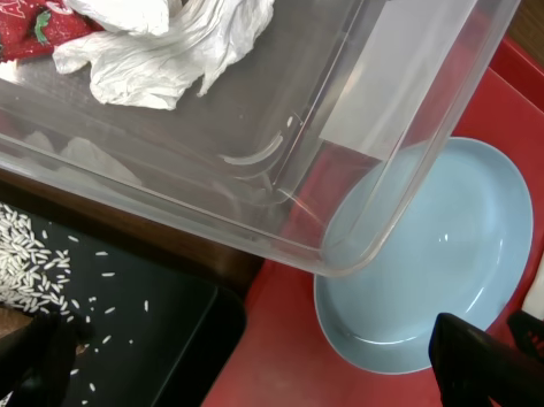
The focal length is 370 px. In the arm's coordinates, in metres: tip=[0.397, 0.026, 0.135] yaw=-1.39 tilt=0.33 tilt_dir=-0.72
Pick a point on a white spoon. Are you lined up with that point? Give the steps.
White spoon: pixel (536, 304)
Going straight down, the gripper lands at: (190, 200)
Gap right in the picture ~ 0.307 m
Gap up in the picture ~ -0.114 m
Picture right, in the arm's axes = (cos(yaw), sin(yaw)) = (cos(-1.39), sin(-1.39)) = (0.180, -0.984)
Picture up, in the arm's axes = (-sin(yaw), cos(yaw)) = (0.984, 0.180)
Move = gap right * picture right + gap up * picture up = 0.307 * (0.180, -0.984) + (-0.114) * (0.984, 0.180) = (-0.057, -0.323) m
Goal = tip + move = (0.397, 0.026) + (-0.057, -0.323) = (0.340, -0.297) m
Length of the move = sqrt((-0.057)**2 + (-0.323)**2) = 0.328 m
Lined up (within 0.02 m)? 0.328 >= 0.02, so no
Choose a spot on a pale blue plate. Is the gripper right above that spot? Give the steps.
Pale blue plate: pixel (447, 267)
Going straight down, the gripper lands at: (190, 200)
Gap right in the picture ~ 0.203 m
Gap up in the picture ~ -0.068 m
Picture right, in the arm's axes = (cos(yaw), sin(yaw)) = (cos(-1.39), sin(-1.39)) = (0.180, -0.984)
Picture up, in the arm's axes = (-sin(yaw), cos(yaw)) = (0.984, 0.180)
Move = gap right * picture right + gap up * picture up = 0.203 * (0.180, -0.984) + (-0.068) * (0.984, 0.180) = (-0.030, -0.212) m
Goal = tip + move = (0.397, 0.026) + (-0.030, -0.212) = (0.367, -0.186) m
Length of the move = sqrt((-0.030)**2 + (-0.212)**2) = 0.214 m
Lined up (within 0.02 m)? 0.214 >= 0.02, so no
